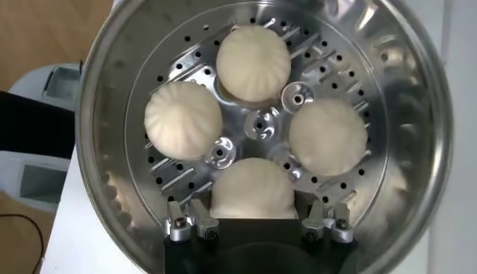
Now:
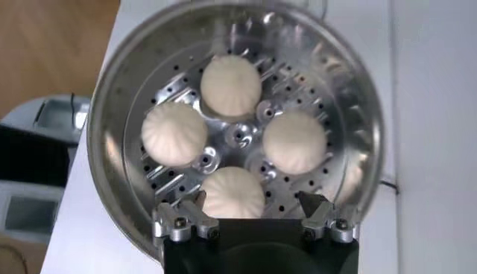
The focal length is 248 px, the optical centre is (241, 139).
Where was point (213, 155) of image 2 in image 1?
[229, 148]
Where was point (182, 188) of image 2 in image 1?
[191, 185]
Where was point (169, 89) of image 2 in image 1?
[178, 65]
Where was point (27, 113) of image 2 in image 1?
[35, 82]
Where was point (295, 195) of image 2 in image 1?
[323, 199]
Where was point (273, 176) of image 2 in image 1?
[299, 175]
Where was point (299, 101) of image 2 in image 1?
[334, 86]
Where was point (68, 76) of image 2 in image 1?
[78, 43]
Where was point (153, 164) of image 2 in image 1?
[158, 155]
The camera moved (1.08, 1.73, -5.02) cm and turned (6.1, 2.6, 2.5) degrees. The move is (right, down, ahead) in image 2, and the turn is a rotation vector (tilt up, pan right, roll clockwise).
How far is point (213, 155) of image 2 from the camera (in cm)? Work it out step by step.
Match in image 1: (229, 148)
Lens distortion: small
Corrected for the turn = (229, 148) rotated by (-6.1, -2.6, -2.5) degrees = (218, 175)
Disparity in y = 175 - 155 = 20 px
Pixels from centre = 175 - 139 = 36 px
Depth = (focal length × move down - pixels from centre × move ahead) / disparity = (248 × 1.73 - 36 × (-5.02)) / 20 = (429.04 - (-180.72)) / 20 = 609.76 / 20 = 30.5 cm
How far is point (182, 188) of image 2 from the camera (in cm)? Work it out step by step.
Match in image 1: (191, 185)
Lens distortion: small
Corrected for the turn = (191, 185) rotated by (-6.1, -2.6, -2.5) degrees = (180, 216)
Disparity in y = 216 - 188 = 28 px
Pixels from centre = 216 - 139 = 77 px
Depth = (focal length × move down - pixels from centre × move ahead) / disparity = (248 × 1.73 - 77 × (-5.02)) / 28 = (429.04 - (-386.54)) / 28 = 815.58 / 28 = 29.1 cm
